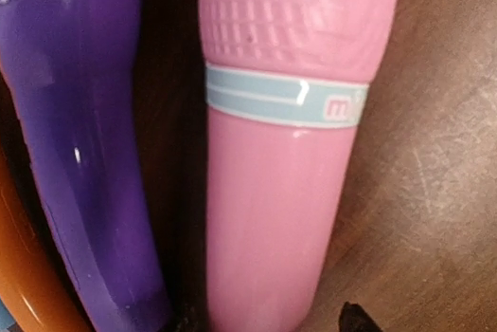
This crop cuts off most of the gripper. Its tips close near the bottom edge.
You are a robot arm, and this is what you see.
- end effector move to the pink microphone near (287, 203) (L/R, U/D, F/B): right by 3 mm; up by 51 mm; back by 8 mm
